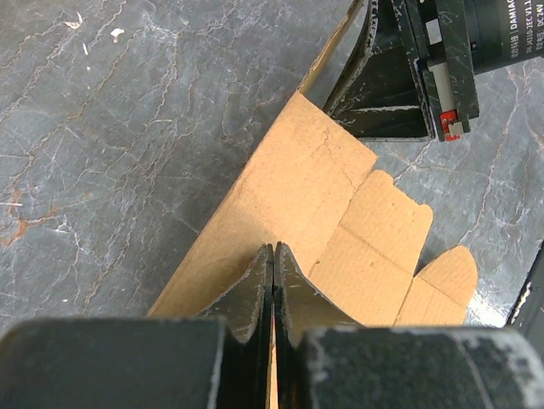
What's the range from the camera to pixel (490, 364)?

1.2 inches

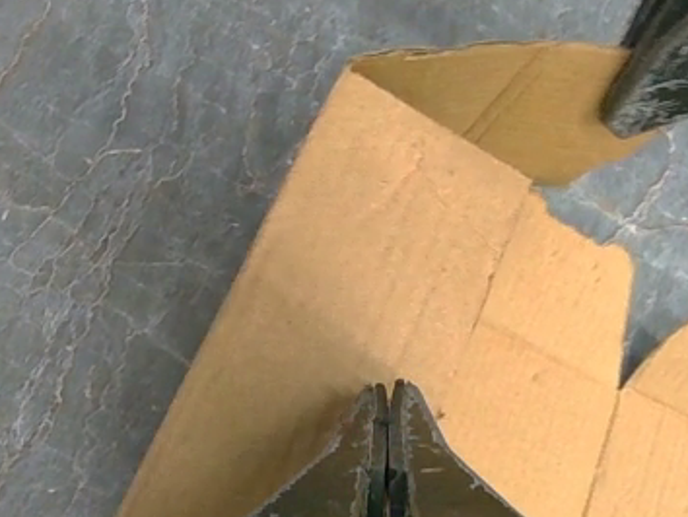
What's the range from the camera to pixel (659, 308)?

11.4 inches

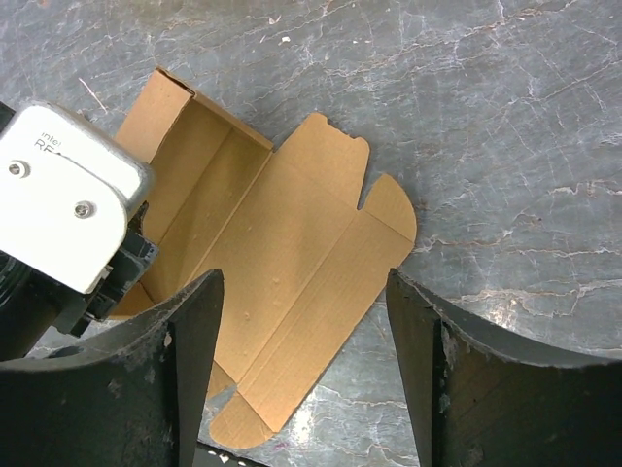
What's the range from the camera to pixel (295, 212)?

12.1 inches

